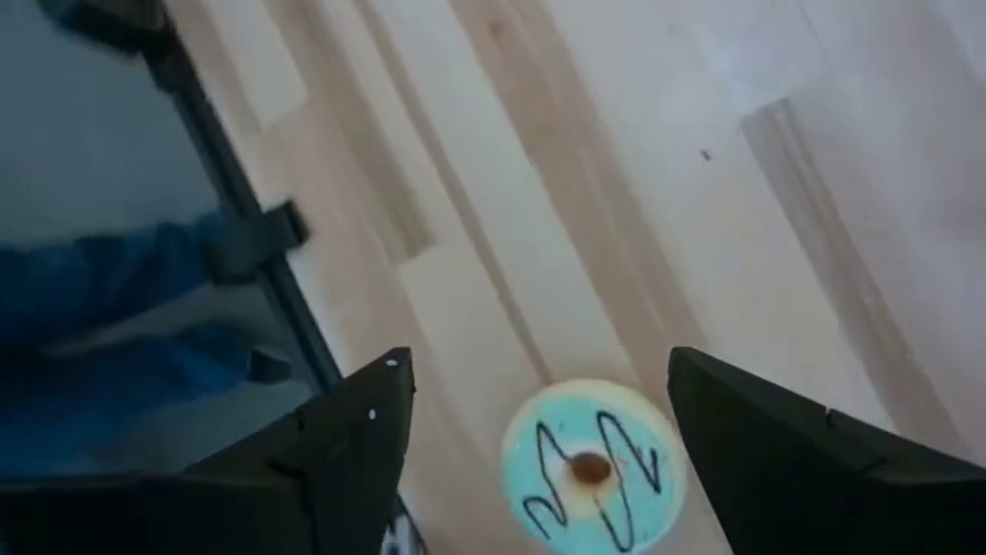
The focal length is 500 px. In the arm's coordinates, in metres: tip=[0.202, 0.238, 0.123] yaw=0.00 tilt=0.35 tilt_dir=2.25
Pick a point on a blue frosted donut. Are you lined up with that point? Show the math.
Blue frosted donut: pixel (593, 455)
Where the gripper would land: (579, 294)
Gap right in the image ≈ 0.009 m
Gap up in the image ≈ -0.067 m
Image right, in the arm's axes = (cos(yaw), sin(yaw)) = (cos(0.00), sin(0.00)) = (1.000, 0.000)
Image up, in the arm's axes = (-sin(yaw), cos(yaw)) = (0.000, 1.000)
Move = gap right × image right + gap up × image up = 0.009 × (1.000, 0.000) + (-0.067) × (0.000, 1.000) = (0.009, -0.067) m
Goal = tip + move = (0.202, 0.238) + (0.009, -0.067) = (0.211, 0.171) m
Distance to move = √(0.009² + (-0.067)²) = 0.068 m
Lined up (within 0.02 m)? 0.068 ≥ 0.02, so no
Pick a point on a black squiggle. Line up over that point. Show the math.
Black squiggle: pixel (604, 417)
Where the gripper would land: (579, 294)
Gap right in the image ≈ 0.014 m
Gap up in the image ≈ -0.049 m
Image right, in the arm's axes = (cos(yaw), sin(yaw)) = (cos(0.00), sin(0.00)) = (1.000, 0.000)
Image up, in the arm's axes = (-sin(yaw), cos(yaw)) = (0.000, 1.000)
Move = gap right × image right + gap up × image up = 0.014 × (1.000, 0.000) + (-0.049) × (0.000, 1.000) = (0.014, -0.049) m
Goal = tip + move = (0.202, 0.238) + (0.014, -0.049) = (0.216, 0.189) m
Distance to move = √(0.014² + (-0.049)²) = 0.051 m
Lined up before moving (within 0.02 m)? 0.051 ≥ 0.02, so no
